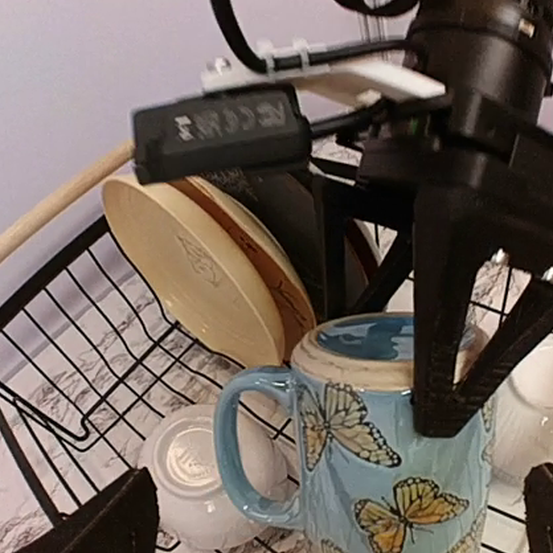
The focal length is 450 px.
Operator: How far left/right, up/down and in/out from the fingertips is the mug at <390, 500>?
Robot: right by 0.7 inches, then down by 1.9 inches, then forward by 1.3 inches
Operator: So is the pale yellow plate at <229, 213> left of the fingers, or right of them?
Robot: left
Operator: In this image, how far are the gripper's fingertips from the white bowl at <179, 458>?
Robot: 8.5 inches
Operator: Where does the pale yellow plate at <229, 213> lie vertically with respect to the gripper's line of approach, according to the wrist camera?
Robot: up by 0.3 inches
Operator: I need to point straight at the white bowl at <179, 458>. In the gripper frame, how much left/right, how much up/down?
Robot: left by 4.2 inches, then down by 5.4 inches
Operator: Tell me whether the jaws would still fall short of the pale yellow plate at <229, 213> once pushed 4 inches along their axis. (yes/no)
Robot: yes
